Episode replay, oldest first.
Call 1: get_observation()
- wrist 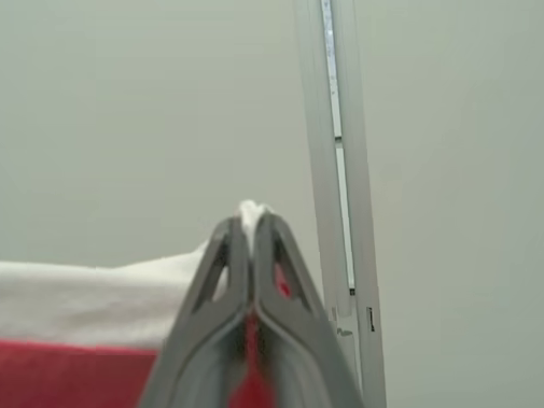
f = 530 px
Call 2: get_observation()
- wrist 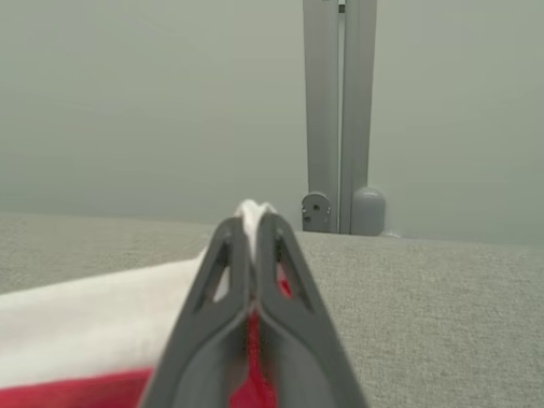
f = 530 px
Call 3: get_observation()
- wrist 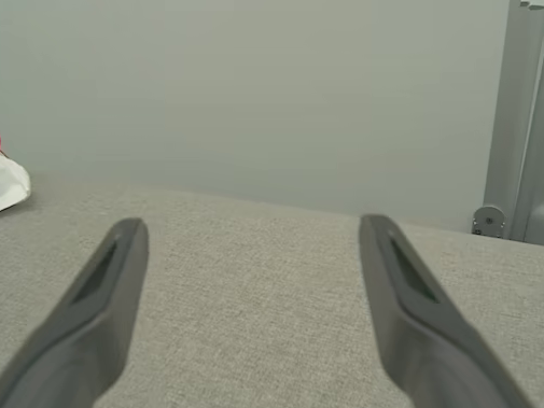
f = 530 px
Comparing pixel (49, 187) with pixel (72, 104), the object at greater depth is pixel (72, 104).
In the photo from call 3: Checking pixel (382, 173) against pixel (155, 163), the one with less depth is pixel (382, 173).
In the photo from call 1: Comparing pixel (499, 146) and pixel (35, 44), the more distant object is pixel (35, 44).
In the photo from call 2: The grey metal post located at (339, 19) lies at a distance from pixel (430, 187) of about 19 cm.
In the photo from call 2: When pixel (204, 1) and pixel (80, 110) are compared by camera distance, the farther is pixel (80, 110).
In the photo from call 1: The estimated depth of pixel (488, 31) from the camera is 65 cm.
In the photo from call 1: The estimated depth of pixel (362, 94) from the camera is 68 cm.
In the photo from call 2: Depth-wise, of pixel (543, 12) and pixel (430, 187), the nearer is pixel (543, 12).
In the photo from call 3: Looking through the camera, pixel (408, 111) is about 56 cm away.
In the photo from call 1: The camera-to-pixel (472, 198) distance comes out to 65 cm.
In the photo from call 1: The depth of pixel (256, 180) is 71 cm.
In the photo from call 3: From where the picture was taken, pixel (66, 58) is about 71 cm away.
